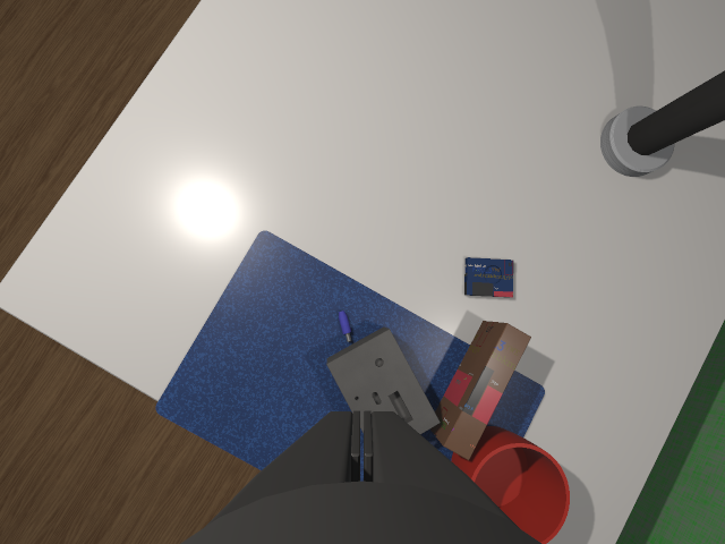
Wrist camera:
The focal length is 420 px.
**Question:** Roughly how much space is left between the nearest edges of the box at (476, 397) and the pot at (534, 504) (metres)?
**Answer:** 0.008 meters

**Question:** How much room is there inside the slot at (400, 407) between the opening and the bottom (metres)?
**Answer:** 0.014 meters

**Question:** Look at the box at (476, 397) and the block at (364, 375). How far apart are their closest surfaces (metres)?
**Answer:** 0.007 meters

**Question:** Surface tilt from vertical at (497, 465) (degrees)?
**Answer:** 90 deg

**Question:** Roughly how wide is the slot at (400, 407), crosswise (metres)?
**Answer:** 0.012 meters

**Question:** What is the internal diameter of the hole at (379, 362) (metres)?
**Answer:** 0.010 meters

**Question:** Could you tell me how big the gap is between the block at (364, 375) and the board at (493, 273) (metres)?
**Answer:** 0.110 meters

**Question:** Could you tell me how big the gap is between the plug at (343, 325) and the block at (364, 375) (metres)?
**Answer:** 0.004 meters

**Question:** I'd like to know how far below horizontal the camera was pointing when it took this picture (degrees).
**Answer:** 84 deg

